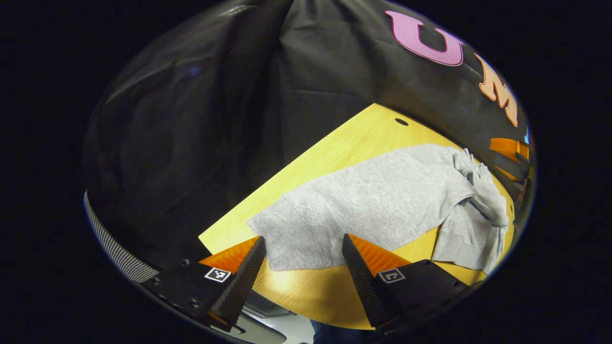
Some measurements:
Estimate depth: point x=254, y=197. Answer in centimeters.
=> Close to 19.0 centimeters.
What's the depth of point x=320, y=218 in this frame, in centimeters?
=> 16.9 centimeters, roughly.
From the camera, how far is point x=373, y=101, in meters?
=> About 0.520 meters.
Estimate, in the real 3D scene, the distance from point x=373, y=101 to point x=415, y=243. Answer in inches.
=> roughly 23.8 inches
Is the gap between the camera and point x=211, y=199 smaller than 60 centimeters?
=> Yes.
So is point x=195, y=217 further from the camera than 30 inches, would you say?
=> No.
